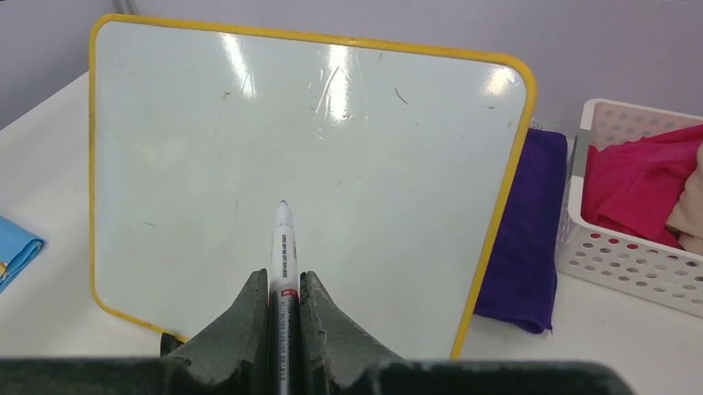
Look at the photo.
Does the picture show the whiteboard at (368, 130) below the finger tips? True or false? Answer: False
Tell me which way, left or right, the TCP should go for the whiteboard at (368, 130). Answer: Right
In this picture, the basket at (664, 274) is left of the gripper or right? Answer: Right
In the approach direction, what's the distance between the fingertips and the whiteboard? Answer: 0.162 m
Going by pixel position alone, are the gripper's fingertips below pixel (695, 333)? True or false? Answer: False
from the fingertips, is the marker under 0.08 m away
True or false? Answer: True
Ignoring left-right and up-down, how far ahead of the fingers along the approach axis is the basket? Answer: 0.134 m
